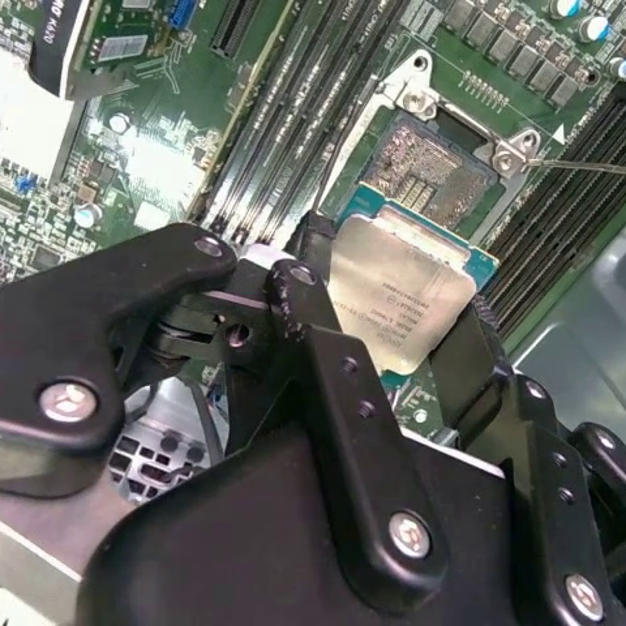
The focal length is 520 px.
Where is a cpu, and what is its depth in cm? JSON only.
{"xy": [404, 294], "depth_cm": 14.7}
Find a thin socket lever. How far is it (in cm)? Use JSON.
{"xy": [594, 167], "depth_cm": 22.0}
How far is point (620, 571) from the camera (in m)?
0.098
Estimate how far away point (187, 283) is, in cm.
9.6
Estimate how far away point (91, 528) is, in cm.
6.1
